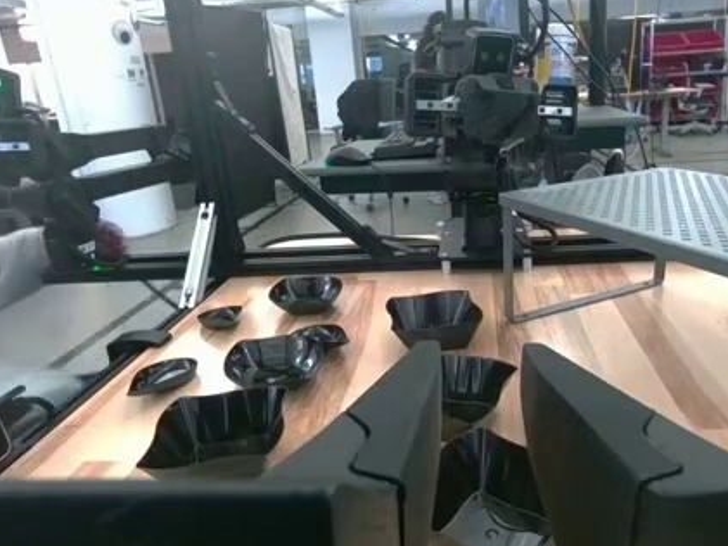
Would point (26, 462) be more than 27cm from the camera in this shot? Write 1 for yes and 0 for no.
1
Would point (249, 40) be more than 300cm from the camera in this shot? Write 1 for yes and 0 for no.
1
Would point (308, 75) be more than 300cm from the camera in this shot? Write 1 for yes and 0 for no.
1
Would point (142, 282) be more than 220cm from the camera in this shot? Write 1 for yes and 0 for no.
0
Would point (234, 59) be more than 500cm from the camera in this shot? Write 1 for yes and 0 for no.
0
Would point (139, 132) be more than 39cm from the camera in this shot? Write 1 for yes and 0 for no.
1
